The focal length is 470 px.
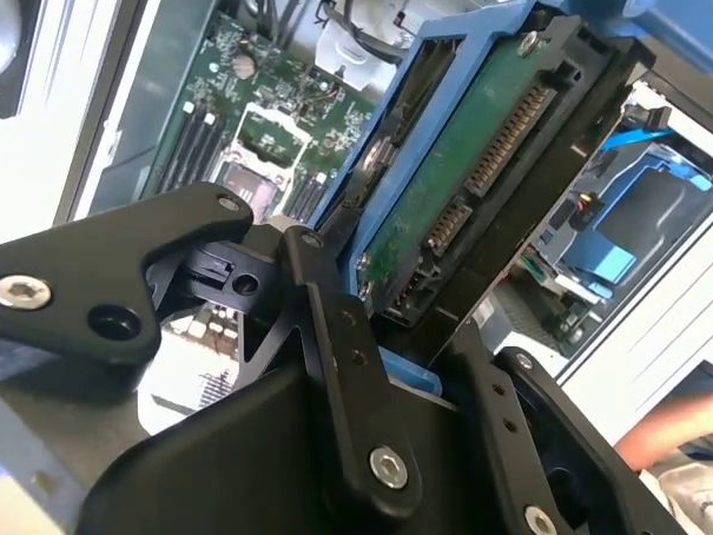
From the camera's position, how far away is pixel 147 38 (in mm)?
287

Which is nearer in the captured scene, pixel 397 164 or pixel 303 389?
pixel 303 389

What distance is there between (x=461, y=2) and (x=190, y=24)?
0.708 feet

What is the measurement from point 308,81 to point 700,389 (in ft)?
2.95

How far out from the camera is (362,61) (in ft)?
1.16

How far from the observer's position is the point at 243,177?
0.47 m

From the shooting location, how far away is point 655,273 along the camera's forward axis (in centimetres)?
36.0

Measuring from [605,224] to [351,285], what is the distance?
0.35 metres

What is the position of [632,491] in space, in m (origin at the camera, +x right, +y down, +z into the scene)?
(0.054, 0.044, 0.090)

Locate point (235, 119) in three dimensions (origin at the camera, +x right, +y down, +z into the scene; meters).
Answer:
(-0.118, -0.143, 0.450)

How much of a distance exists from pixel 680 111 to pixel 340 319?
32.4 cm

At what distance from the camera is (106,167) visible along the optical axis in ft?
1.11

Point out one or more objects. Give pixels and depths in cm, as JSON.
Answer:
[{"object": "disk", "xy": [480, 178], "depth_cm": 10.1}]

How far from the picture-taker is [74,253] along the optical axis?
7.5 cm

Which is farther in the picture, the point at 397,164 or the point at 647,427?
the point at 647,427

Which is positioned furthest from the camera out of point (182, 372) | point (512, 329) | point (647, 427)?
point (647, 427)

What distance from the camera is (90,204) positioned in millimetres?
336

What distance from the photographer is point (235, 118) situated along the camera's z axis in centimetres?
45.0
